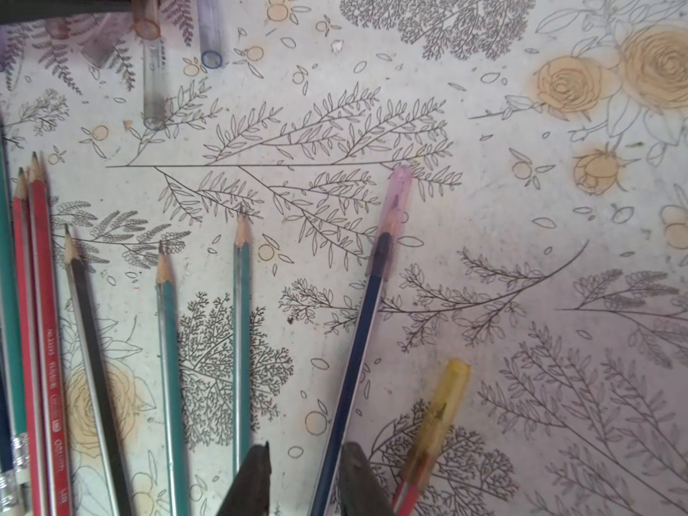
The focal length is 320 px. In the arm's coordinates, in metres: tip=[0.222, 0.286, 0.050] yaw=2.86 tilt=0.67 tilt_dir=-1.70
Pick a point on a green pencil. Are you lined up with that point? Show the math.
Green pencil: at (6, 276)
Spot straight below the gripper: (315, 434)
Error right in the picture ~ -0.147 m
Error up in the picture ~ 0.063 m
Picture right, in the arm's axes = (cos(yaw), sin(yaw)) = (cos(2.86), sin(2.86)) = (-0.961, 0.278)
Picture up, in the arm's axes = (-sin(yaw), cos(yaw)) = (-0.278, -0.961)
Move = error right * picture right + error up * picture up = -0.147 * (-0.961, 0.278) + 0.063 * (-0.278, -0.961) = (0.124, -0.101) m
New position = tip + move = (0.222, 0.286) + (0.124, -0.101) = (0.346, 0.185) m
Distance to move = sqrt(0.124**2 + (-0.101)**2) = 0.160 m
Lined up (within 0.02 m)? 0.160 >= 0.02, so no
